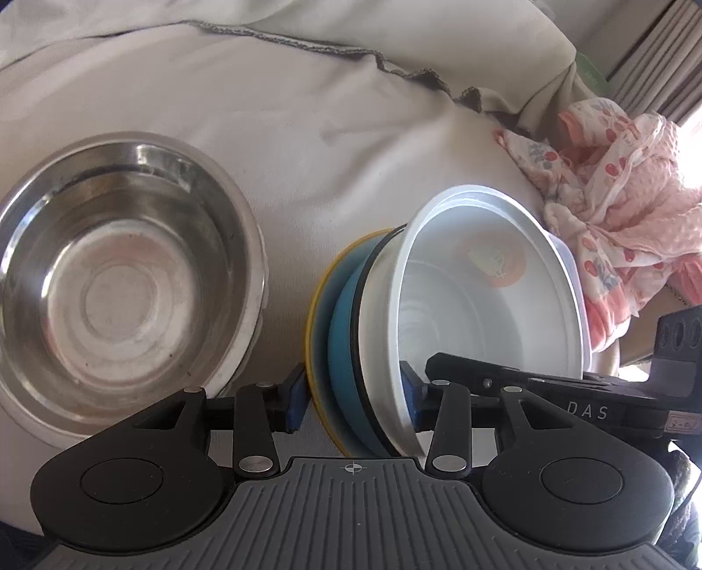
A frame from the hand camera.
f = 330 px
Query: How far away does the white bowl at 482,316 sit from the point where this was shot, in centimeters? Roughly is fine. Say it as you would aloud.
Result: Eighteen centimetres.
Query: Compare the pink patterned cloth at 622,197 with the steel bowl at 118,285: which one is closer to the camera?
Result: The steel bowl.
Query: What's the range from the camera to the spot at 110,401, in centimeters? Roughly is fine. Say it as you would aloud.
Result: Fourteen centimetres.
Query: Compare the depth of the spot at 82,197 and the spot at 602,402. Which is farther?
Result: The spot at 82,197.
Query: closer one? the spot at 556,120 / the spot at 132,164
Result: The spot at 132,164.
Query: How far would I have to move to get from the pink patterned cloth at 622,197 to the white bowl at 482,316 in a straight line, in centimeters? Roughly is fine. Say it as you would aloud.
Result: Forty-four centimetres.
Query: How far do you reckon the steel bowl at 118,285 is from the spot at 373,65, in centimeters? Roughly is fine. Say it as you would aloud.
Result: Forty-four centimetres.
